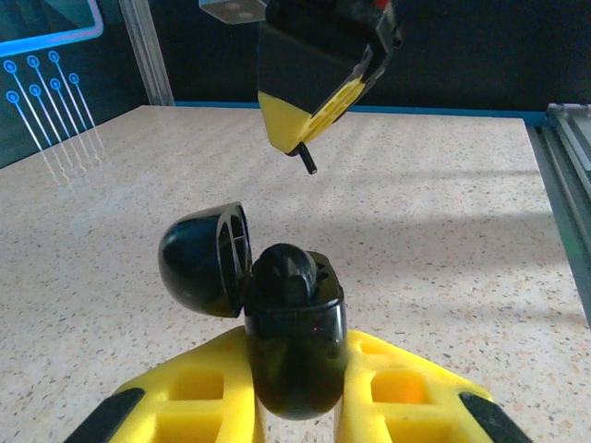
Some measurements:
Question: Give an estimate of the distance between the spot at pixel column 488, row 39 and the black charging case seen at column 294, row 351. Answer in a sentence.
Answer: Measured point to point, the spot at pixel column 488, row 39 and the black charging case seen at column 294, row 351 are 61.1 centimeters apart.

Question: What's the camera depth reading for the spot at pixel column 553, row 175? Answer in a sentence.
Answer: In camera coordinates, the spot at pixel column 553, row 175 has a depth of 39.6 centimeters.

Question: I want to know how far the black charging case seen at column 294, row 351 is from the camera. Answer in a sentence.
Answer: The distance from the camera to the black charging case seen at column 294, row 351 is 6.3 centimeters.

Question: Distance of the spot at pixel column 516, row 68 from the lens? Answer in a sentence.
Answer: From the viewpoint of this photo, the spot at pixel column 516, row 68 is 52.7 centimeters away.

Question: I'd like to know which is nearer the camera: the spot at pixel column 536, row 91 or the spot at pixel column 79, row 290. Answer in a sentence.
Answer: In this photo, of the spot at pixel column 536, row 91 and the spot at pixel column 79, row 290, the one closer to the camera is the spot at pixel column 79, row 290.

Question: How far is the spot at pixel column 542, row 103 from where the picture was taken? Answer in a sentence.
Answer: The depth of the spot at pixel column 542, row 103 is 53.8 centimeters.

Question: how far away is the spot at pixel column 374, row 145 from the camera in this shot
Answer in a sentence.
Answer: The depth of the spot at pixel column 374, row 145 is 47.2 centimeters.

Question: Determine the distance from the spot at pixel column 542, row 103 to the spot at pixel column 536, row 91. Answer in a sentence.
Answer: The estimated distance from the spot at pixel column 536, row 91 to the spot at pixel column 542, row 103 is 2.1 centimeters.

